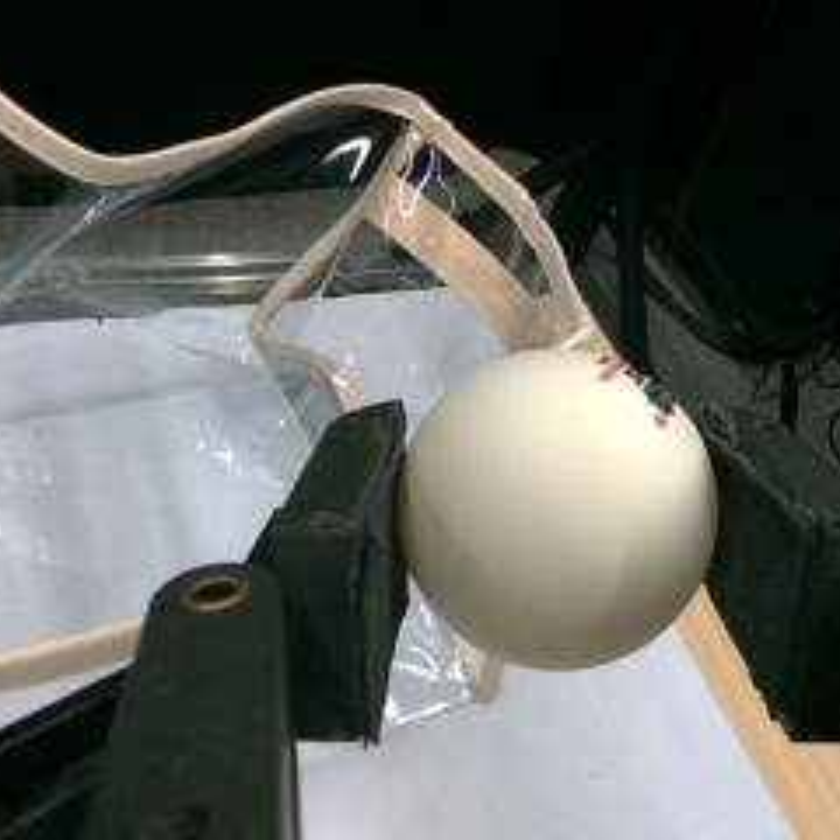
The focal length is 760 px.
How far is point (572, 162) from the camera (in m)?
1.418
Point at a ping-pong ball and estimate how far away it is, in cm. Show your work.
Position in the image: (558, 481)
Opposite edges: (556, 351), (556, 666)
Size in pixels = 666 − 351 = 315 px
Physical size ≈ 3.8 cm
Distance = focal length × physical size ÷ size in pixels = 760 × 3.8 ÷ 315 = 9.2 cm
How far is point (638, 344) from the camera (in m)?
1.447
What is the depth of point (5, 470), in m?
0.355
